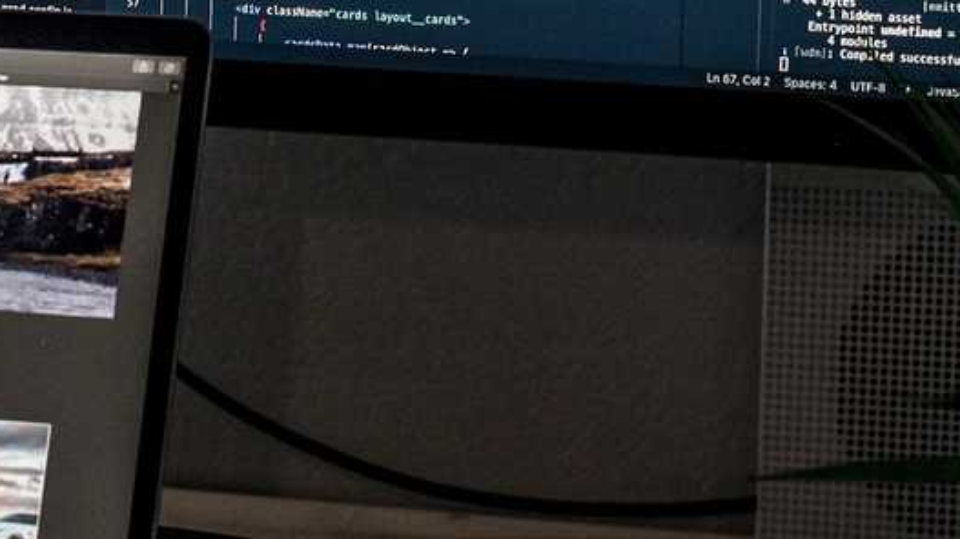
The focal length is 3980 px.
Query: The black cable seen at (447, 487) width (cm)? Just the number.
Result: 0.7
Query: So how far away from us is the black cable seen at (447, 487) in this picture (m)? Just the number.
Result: 1.628
